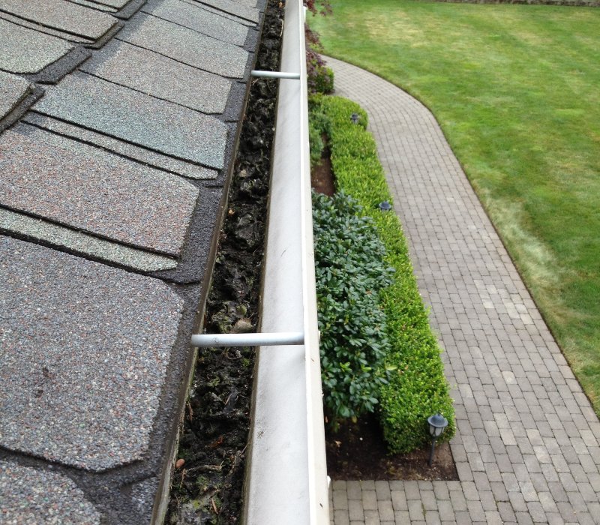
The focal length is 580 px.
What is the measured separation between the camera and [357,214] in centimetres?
974

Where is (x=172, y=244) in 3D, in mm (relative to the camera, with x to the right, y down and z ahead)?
(-476, -68, 2170)

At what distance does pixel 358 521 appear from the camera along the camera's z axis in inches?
245

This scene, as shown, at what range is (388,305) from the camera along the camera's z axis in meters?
8.02

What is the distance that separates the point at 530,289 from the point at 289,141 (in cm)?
735

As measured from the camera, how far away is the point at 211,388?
2.28 metres

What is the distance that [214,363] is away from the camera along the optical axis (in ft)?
7.89

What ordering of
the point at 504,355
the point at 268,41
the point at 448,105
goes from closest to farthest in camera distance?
1. the point at 268,41
2. the point at 504,355
3. the point at 448,105

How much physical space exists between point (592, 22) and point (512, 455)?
23.3 metres

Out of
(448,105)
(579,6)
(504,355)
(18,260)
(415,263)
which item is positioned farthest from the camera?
(579,6)

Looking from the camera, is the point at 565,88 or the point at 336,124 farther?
the point at 565,88

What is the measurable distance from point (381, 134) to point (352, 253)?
7.17 metres

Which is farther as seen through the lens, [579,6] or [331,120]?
[579,6]

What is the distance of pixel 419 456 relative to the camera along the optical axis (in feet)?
22.6

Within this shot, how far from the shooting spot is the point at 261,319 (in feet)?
8.21

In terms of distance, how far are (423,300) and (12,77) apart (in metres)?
7.62

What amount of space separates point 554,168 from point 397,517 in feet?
32.3

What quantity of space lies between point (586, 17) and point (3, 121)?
91.6 feet

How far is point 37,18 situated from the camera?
143 inches

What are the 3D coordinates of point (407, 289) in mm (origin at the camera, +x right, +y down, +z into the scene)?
(1541, 381, 8352)

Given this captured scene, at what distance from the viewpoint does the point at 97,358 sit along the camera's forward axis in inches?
65.1

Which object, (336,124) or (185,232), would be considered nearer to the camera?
(185,232)

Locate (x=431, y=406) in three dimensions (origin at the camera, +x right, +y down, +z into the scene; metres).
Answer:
(1.52, 1.66, 6.71)
